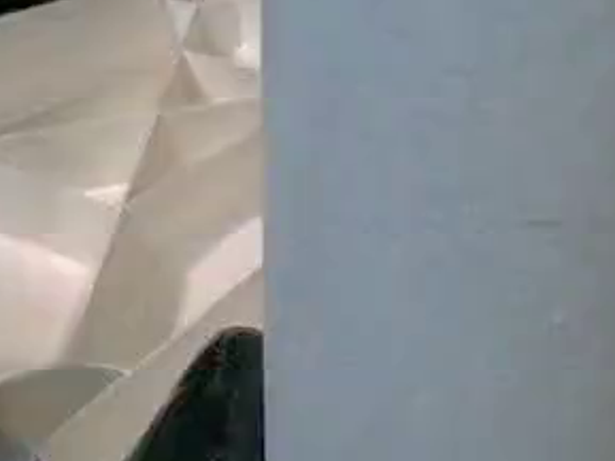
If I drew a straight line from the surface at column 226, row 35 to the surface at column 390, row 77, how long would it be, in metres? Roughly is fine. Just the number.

0.57

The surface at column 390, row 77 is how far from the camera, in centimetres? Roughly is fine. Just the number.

5

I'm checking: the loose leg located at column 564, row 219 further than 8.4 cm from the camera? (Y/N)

N.

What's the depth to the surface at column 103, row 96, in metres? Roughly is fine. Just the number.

0.51

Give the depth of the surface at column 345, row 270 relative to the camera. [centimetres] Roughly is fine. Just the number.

6

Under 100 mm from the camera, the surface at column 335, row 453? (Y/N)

Y.

